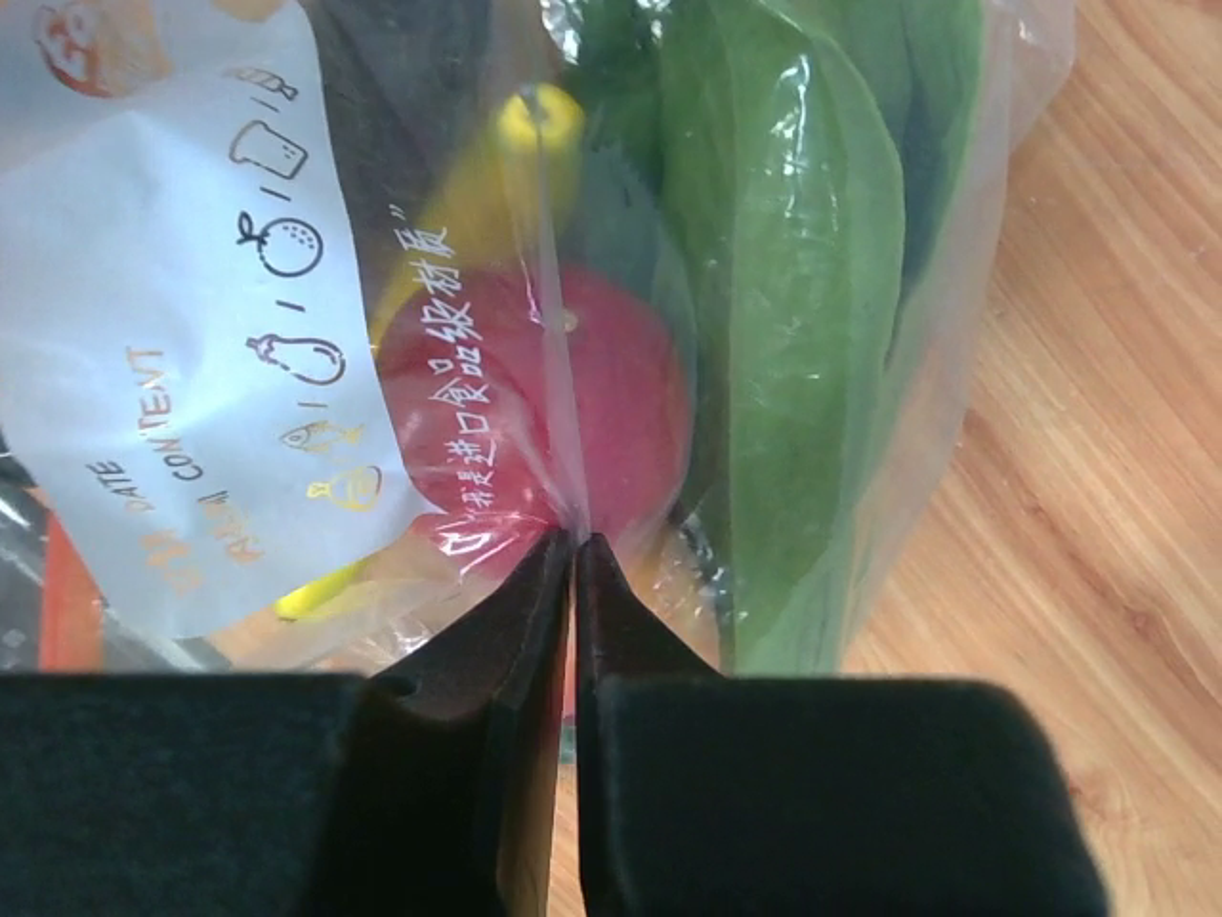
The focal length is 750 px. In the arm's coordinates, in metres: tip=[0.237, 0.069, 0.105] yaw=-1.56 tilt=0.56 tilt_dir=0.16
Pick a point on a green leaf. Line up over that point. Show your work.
Green leaf: at (783, 190)
Going straight down, the gripper lands at: (612, 425)
Error right in the picture: about 0.040 m
Error up in the picture: about 0.069 m
Picture right, in the arm's axes = (cos(yaw), sin(yaw)) = (cos(-1.56), sin(-1.56)) = (0.011, -1.000)
Picture up, in the arm's axes = (-sin(yaw), cos(yaw)) = (1.000, 0.011)
Move = error right * picture right + error up * picture up = 0.040 * (0.011, -1.000) + 0.069 * (1.000, 0.011) = (0.069, -0.039) m
New position = tip + move = (0.237, 0.069) + (0.069, -0.039) = (0.306, 0.030) m
Length of the move = sqrt(0.069^2 + (-0.039)^2) = 0.079 m
Already lined up (within 0.02 m)? 0.079 >= 0.02, so no
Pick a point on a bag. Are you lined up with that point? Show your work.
Bag: at (346, 243)
Going straight down, the gripper lands at: (612, 425)
Error right in the picture: about -0.031 m
Error up in the picture: about 0.060 m
Picture right, in the arm's axes = (cos(yaw), sin(yaw)) = (cos(-1.56), sin(-1.56)) = (0.011, -1.000)
Picture up, in the arm's axes = (-sin(yaw), cos(yaw)) = (1.000, 0.011)
Move = error right * picture right + error up * picture up = -0.031 * (0.011, -1.000) + 0.060 * (1.000, 0.011) = (0.060, 0.032) m
New position = tip + move = (0.237, 0.069) + (0.060, 0.032) = (0.297, 0.101) m
Length of the move = sqrt(0.060^2 + 0.032^2) = 0.068 m
Lined up (within 0.02 m)? 0.068 >= 0.02, so no
